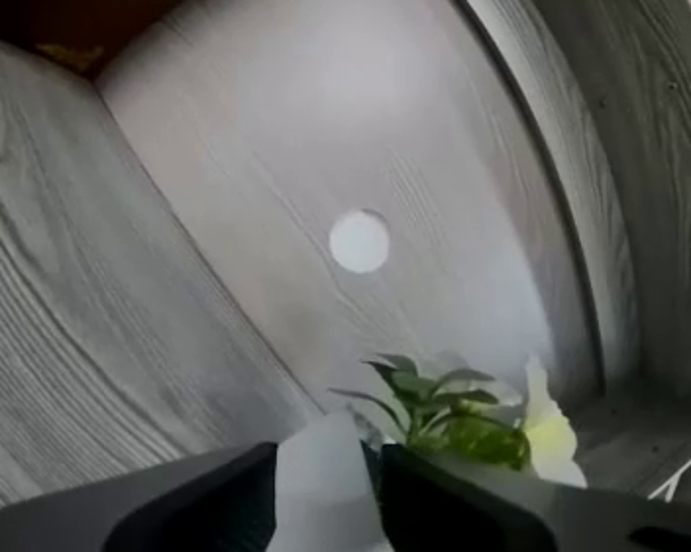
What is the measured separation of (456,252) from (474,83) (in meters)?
0.13

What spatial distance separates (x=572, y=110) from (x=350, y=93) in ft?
0.57

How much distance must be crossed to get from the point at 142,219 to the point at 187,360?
0.10 m

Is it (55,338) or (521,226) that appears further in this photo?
(521,226)

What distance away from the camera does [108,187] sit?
0.489ft

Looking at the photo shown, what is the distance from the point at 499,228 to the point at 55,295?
0.28 m

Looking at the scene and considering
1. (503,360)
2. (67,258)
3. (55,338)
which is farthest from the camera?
(503,360)

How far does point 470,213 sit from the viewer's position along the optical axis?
223 millimetres

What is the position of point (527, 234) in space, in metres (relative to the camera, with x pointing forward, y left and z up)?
(0.228, -0.151, 0.036)

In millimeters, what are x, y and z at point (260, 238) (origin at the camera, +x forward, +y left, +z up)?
(221, 65, 29)

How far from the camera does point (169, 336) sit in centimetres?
13.8

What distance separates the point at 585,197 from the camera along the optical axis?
0.21m

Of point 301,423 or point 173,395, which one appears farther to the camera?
point 301,423

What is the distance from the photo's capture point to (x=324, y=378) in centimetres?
25.4

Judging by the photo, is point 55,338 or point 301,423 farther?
point 301,423

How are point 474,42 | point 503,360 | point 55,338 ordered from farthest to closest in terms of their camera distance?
point 503,360 → point 474,42 → point 55,338

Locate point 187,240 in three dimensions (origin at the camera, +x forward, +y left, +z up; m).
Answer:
(0.209, 0.120, 0.029)

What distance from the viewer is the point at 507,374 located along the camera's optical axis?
0.26 meters

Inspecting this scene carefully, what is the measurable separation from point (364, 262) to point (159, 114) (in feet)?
0.65

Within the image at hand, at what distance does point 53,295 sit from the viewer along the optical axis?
0.283 ft

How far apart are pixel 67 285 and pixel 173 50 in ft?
0.65

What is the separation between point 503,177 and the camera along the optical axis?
216 mm

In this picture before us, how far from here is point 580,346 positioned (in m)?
0.26
